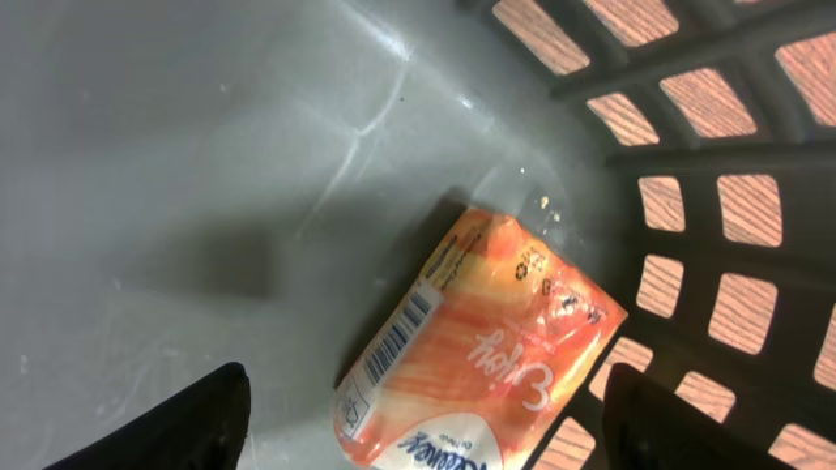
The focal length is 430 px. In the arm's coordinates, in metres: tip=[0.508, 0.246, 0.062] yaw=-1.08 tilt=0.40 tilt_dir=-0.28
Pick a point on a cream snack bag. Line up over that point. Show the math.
Cream snack bag: pixel (465, 376)
Spot straight below the gripper: (374, 313)
Error right in the picture ~ 0.021 m
Error up in the picture ~ -0.011 m
Picture right, in the arm's axes = (cos(yaw), sin(yaw)) = (cos(-1.08), sin(-1.08)) = (0.471, -0.882)
Picture up, in the arm's axes = (-sin(yaw), cos(yaw)) = (0.882, 0.471)
Move = error right * picture right + error up * picture up = 0.021 * (0.471, -0.882) + (-0.011) * (0.882, 0.471) = (0.000, -0.024) m
Goal = tip + move = (0.508, 0.246) + (0.000, -0.024) = (0.508, 0.222) m
Length of the move = sqrt(0.000**2 + (-0.024)**2) = 0.024 m
Lined up before the move (within 0.02 m)? 0.024 >= 0.02, so no
